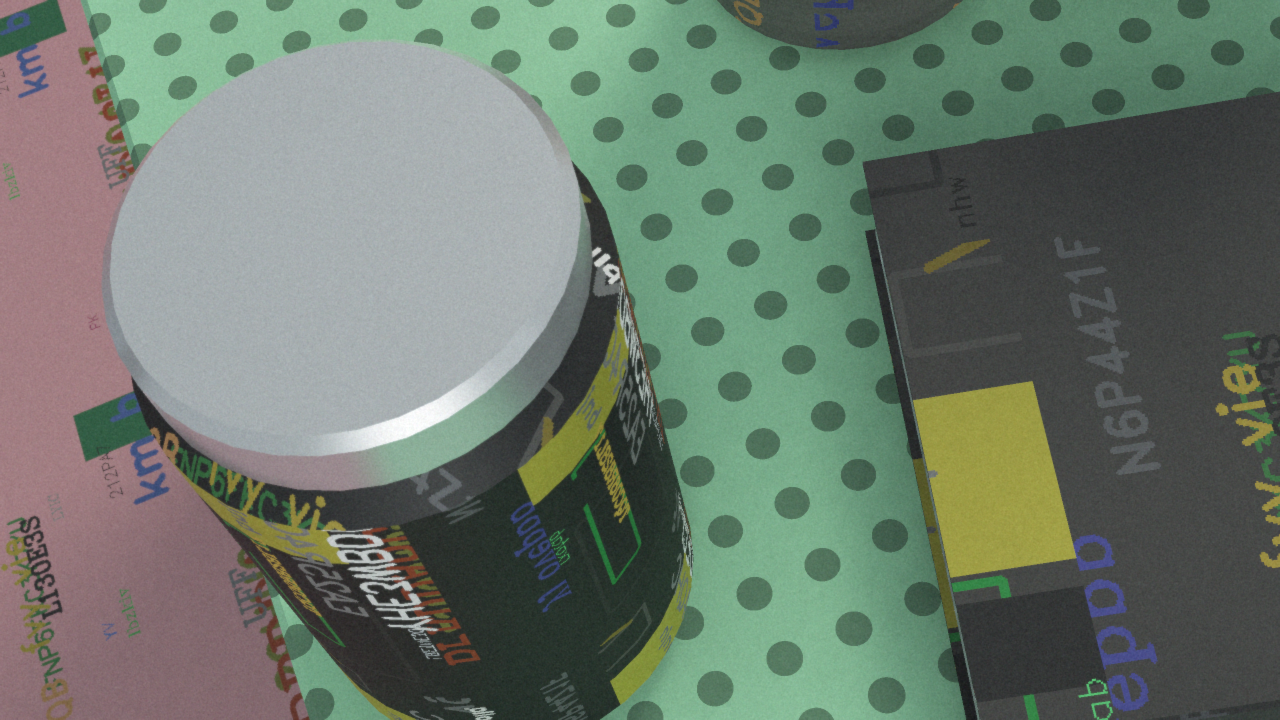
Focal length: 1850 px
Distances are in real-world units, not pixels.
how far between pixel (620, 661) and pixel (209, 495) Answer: About 9.8 centimetres, straight-line.
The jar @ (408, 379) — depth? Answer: The camera is 24.5 centimetres from the jar @ (408, 379).
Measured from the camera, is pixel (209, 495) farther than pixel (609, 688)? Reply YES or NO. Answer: NO
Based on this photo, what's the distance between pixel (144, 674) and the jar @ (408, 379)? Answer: 99.7 centimetres or so.
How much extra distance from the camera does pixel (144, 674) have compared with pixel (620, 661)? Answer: Approximately 84.4 centimetres.
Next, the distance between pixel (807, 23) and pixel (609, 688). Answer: Best guess: 15.8 centimetres.
